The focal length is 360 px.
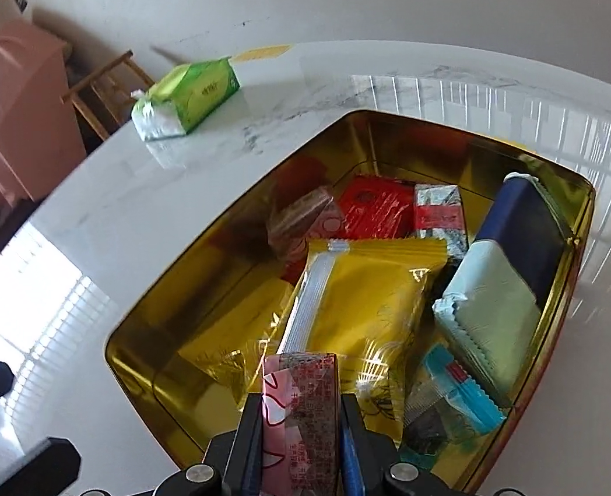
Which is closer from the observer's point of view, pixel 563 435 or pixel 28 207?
pixel 563 435

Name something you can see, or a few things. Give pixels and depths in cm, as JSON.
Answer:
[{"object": "yellow pouch", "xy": [360, 301], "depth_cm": 15.2}, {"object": "green tissue pack", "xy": [186, 97], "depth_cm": 41.4}, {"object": "pink snack packet", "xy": [302, 429], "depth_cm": 9.3}]

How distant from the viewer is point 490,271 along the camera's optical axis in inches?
5.48

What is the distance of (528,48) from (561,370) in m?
1.030

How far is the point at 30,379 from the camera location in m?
0.231

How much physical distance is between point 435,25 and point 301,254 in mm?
1031

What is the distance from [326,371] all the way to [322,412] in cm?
1.2

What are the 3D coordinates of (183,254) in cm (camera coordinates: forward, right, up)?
(18.8, -6.6, -0.2)

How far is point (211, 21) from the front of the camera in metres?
1.211

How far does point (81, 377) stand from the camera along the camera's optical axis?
21.7 cm

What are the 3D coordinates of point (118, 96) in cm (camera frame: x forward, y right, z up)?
(144.2, -87.2, 76.5)

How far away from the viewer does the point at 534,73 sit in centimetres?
36.4

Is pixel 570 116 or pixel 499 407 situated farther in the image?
pixel 570 116

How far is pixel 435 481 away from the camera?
6.6 centimetres

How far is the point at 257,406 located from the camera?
9.9cm

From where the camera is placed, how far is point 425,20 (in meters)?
0.877

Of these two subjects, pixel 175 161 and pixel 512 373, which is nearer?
pixel 512 373

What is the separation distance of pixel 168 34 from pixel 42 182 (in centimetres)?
108.4
